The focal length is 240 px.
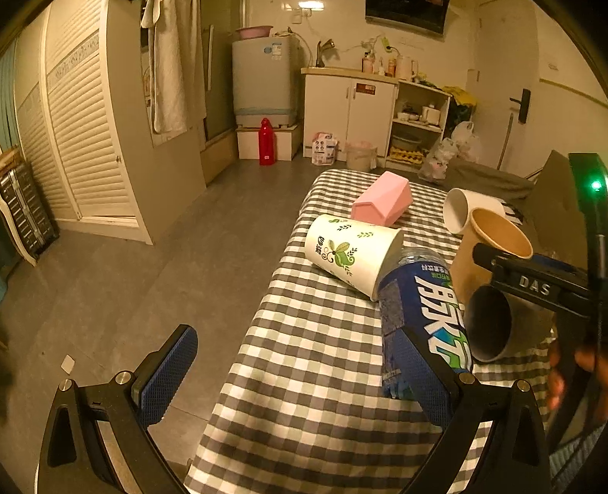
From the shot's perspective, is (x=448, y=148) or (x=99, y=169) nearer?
(x=99, y=169)

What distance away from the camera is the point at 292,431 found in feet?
0.417

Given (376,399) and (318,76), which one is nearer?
(376,399)

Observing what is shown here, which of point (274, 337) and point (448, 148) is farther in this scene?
point (448, 148)

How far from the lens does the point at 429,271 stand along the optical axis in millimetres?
161

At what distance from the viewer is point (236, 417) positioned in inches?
5.18

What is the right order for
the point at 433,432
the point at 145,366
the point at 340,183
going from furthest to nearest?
the point at 340,183 > the point at 433,432 > the point at 145,366

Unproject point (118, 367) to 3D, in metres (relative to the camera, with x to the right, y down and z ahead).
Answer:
(-0.627, 0.402, 0.545)

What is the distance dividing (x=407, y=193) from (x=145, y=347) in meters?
0.864

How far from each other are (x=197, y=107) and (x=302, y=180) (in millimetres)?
848

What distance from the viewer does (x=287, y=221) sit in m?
1.204

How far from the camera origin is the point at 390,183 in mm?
304

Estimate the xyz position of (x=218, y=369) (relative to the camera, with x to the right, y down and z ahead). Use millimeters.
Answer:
(-254, 366, 614)

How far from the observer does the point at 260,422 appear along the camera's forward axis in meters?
0.131

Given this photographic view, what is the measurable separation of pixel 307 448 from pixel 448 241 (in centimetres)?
31.6

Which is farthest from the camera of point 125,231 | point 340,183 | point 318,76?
point 318,76

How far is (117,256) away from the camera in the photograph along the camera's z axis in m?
0.943

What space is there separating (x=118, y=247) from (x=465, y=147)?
100.96 inches

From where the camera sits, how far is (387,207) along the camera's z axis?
276 millimetres

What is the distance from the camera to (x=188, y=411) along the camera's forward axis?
500 mm

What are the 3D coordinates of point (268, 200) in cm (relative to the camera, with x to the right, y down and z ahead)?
(-20.7, -26.9, 135.7)

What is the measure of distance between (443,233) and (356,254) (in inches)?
8.42

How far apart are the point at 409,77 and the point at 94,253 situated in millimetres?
2543
